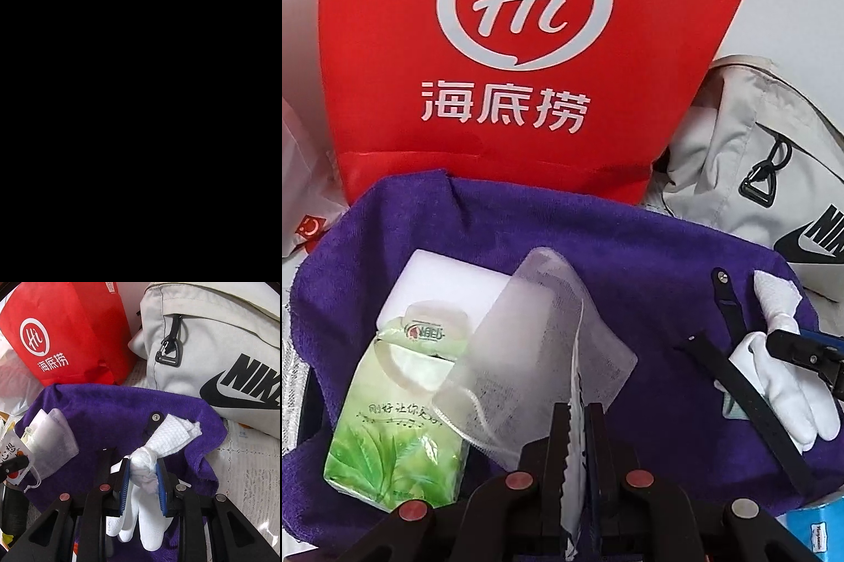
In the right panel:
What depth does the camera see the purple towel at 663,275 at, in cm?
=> 24.9 centimeters from the camera.
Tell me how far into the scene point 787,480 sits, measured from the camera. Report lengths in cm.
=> Looks like 15.1 centimeters.
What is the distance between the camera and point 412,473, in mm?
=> It's 109 millimeters away.
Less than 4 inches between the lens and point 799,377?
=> no
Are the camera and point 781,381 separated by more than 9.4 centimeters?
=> yes
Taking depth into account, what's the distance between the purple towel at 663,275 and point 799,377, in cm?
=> About 12.5 centimeters.
